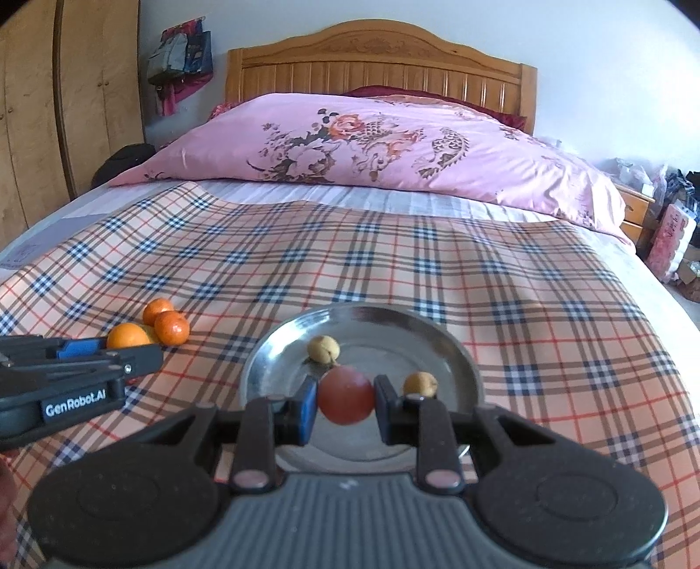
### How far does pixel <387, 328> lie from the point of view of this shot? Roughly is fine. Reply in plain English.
Pixel <387, 328> sits 35 centimetres from the camera.

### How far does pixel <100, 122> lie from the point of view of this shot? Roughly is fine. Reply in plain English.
Pixel <100, 122> sits 142 centimetres from the camera.

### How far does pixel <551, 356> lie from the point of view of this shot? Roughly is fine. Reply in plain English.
Pixel <551, 356> sits 31 centimetres from the camera.

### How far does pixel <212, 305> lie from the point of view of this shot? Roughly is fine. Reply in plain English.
Pixel <212, 305> sits 40 centimetres from the camera.

